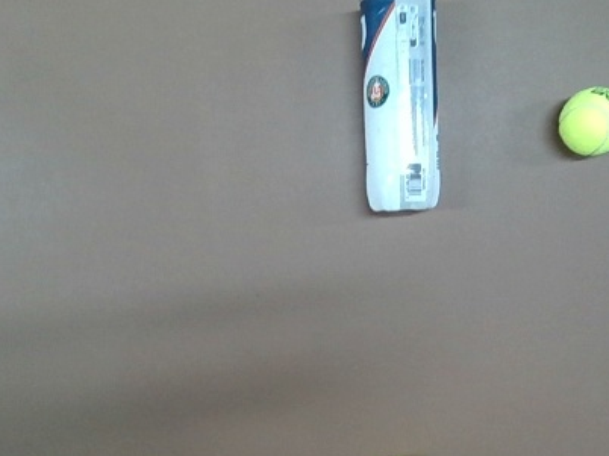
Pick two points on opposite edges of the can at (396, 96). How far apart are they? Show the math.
Physical size ≈ 7.1 cm
Opposite edges: (364, 97), (436, 95)
Apparent size = √((436 - 364)² + (97 - 95)²) = 72 px
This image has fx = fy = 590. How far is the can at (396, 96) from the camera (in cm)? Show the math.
Distance = focal length · physical size / apparent size = 590 · 7.1 / 72 = 58.2 cm
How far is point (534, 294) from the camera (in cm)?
66.1
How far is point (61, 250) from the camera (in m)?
0.661
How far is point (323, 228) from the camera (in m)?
0.652
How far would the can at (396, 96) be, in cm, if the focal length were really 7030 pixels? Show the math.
Distance = focal length · physical size / apparent size = 7030 · 7.1 / 72 = 693.2 cm
